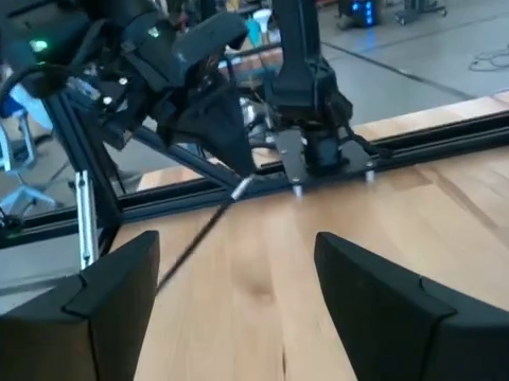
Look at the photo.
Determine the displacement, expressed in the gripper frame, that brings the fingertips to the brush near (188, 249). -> Left 3.9 centimeters, then down 19.1 centimeters, then forward 32.0 centimeters
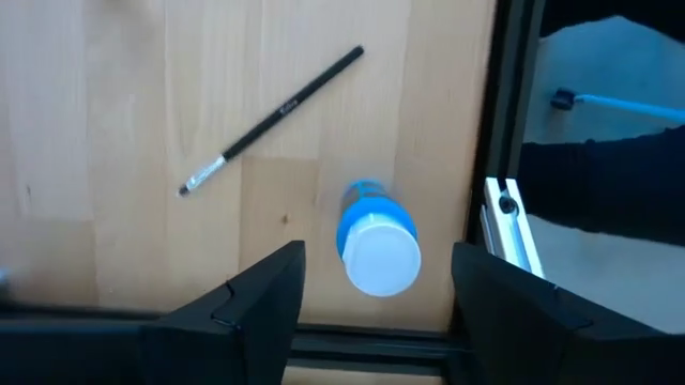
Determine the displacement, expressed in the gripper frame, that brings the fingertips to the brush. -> Left 5.4 centimeters, then up 2.9 centimeters, then forward 11.1 centimeters
